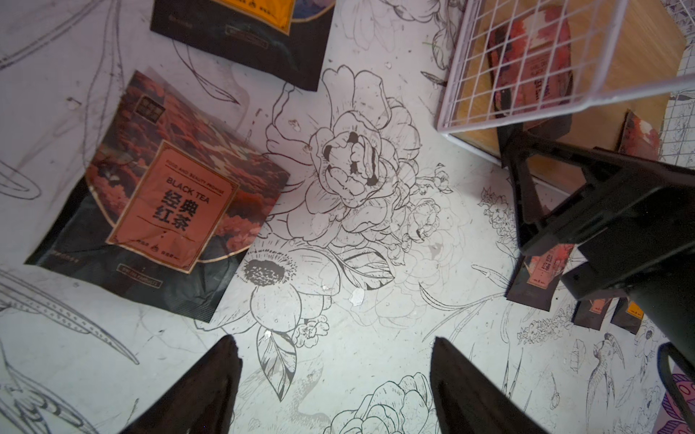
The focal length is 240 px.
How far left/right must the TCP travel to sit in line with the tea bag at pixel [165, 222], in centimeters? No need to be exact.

left: 8 cm

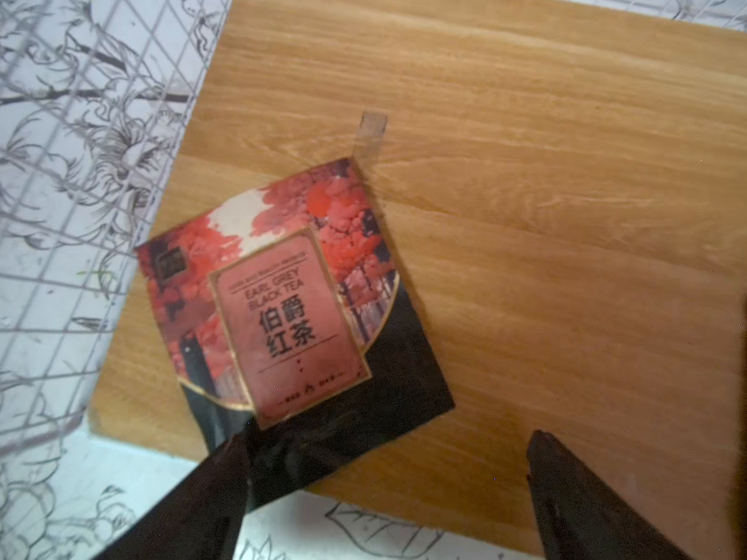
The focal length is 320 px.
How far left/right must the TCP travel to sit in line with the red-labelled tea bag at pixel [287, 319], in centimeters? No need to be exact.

left: 3 cm

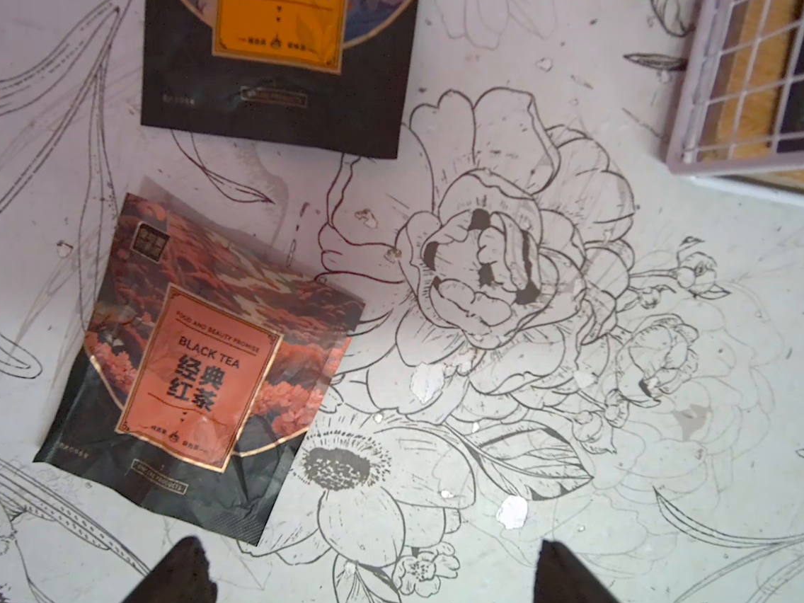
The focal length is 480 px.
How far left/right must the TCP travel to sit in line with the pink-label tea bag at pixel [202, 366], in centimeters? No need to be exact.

left: 5 cm

